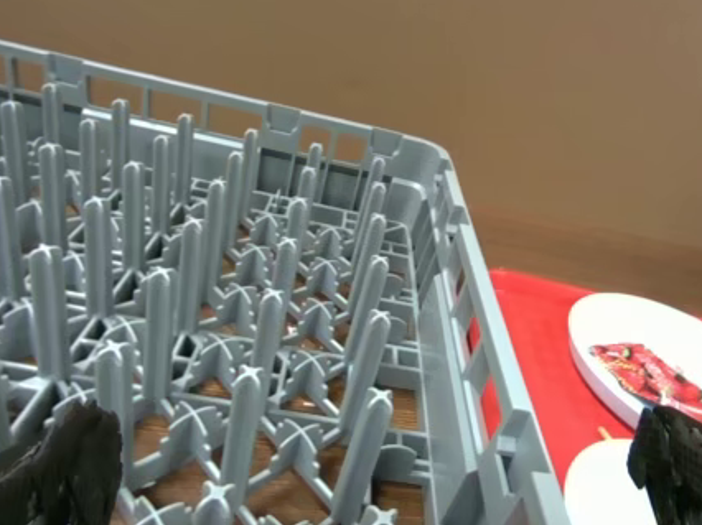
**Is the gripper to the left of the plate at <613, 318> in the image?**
yes

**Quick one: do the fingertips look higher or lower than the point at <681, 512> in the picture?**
higher

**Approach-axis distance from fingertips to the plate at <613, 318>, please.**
0.321 m

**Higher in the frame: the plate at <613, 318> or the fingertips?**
the plate at <613, 318>

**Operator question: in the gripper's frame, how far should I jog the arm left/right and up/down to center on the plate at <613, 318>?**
0.201 m right, 0.189 m down

